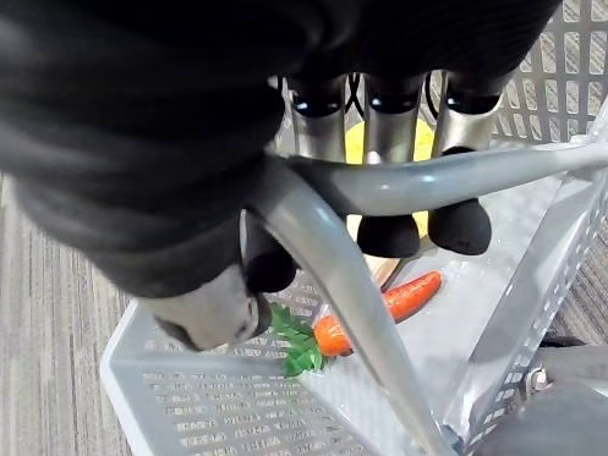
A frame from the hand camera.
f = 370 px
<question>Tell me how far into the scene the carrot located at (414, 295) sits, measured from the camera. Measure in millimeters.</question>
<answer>364 mm.</answer>
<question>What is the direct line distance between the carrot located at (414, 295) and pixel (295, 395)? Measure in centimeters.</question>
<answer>15.3 cm.</answer>
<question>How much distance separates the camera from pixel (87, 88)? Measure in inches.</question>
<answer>1.8 in.</answer>
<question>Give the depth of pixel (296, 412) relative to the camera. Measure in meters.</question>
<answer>0.332 m.</answer>
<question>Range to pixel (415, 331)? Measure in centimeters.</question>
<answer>36.1 cm.</answer>
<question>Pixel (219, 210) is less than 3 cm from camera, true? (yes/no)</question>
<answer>No.</answer>
